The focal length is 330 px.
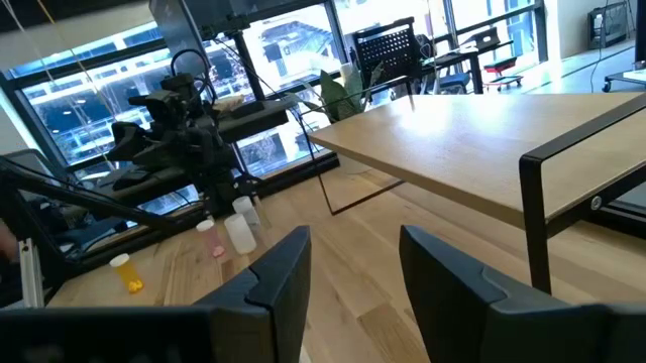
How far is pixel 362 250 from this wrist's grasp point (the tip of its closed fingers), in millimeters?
354

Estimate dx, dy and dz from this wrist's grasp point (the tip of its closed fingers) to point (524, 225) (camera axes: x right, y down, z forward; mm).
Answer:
(92, 4, 62)

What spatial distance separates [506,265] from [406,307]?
119 mm

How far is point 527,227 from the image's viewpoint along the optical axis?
0.17 m

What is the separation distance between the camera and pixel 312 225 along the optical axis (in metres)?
0.57

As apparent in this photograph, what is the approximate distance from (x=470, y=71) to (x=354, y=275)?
3236 millimetres

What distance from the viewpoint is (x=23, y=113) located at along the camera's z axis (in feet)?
9.19

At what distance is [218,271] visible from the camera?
51.3 cm

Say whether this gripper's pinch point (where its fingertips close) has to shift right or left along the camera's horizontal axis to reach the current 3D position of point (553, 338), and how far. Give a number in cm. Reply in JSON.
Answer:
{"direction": "right", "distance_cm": 2.0}

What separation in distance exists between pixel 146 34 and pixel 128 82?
463 mm

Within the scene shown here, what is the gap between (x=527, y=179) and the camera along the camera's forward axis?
156 mm

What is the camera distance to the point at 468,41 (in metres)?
2.72

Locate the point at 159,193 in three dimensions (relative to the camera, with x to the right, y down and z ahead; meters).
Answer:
(-0.548, 0.034, 1.054)

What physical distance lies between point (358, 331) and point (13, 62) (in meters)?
3.75

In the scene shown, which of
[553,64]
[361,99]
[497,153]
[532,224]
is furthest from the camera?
[553,64]

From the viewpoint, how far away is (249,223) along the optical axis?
0.63 metres

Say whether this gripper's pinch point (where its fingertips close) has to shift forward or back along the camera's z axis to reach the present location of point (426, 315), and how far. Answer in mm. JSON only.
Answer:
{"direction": "back", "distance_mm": 24}

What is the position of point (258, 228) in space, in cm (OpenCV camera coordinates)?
(-13.2, 8.6, 61.6)

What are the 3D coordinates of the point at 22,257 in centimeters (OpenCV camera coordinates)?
(-56.8, 13.9, 60.0)

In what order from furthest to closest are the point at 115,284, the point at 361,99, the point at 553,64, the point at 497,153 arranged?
the point at 553,64, the point at 361,99, the point at 115,284, the point at 497,153

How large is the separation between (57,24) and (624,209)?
148.89 inches

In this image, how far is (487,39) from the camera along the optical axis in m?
2.60

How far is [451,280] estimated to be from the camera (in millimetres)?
71

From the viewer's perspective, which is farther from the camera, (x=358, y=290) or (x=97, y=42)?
(x=97, y=42)

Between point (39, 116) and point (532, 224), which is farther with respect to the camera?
point (39, 116)

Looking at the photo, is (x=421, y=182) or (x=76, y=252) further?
(x=76, y=252)

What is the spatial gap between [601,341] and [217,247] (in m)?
0.60
